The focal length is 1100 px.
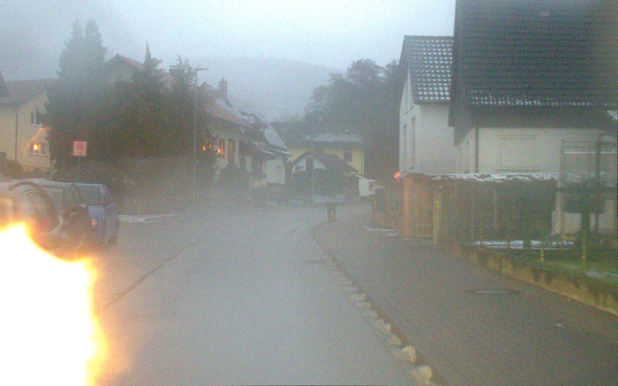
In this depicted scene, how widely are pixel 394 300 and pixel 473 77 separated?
27098 mm

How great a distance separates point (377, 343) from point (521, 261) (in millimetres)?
5986

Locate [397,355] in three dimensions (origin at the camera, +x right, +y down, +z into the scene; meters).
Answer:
(0.77, 1.42, 9.42)

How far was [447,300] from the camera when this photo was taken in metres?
12.7

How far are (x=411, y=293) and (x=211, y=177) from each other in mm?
51027

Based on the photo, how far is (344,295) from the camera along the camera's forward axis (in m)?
14.3

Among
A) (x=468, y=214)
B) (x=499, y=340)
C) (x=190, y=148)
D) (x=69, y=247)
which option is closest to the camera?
(x=69, y=247)

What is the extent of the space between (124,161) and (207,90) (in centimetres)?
1537

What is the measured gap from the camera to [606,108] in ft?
123

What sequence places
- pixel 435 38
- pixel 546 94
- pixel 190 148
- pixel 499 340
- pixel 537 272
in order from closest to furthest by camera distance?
pixel 499 340 → pixel 537 272 → pixel 546 94 → pixel 435 38 → pixel 190 148

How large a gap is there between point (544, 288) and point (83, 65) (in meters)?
44.7

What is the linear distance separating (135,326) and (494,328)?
11.5 feet

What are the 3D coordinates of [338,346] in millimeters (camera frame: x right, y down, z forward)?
(280, 1405, 9907)

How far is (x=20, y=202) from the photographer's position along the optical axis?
886 centimetres

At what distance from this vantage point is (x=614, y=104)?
3719cm

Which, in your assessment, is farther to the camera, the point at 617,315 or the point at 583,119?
the point at 583,119

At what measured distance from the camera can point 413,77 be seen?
5469 centimetres

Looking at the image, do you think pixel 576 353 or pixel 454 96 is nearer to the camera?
pixel 576 353

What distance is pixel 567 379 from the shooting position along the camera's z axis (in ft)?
25.5

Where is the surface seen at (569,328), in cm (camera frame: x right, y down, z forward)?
(246, 130, 1032)

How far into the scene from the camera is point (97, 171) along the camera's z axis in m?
47.4

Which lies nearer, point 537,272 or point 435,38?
point 537,272

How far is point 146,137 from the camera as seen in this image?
2042 inches
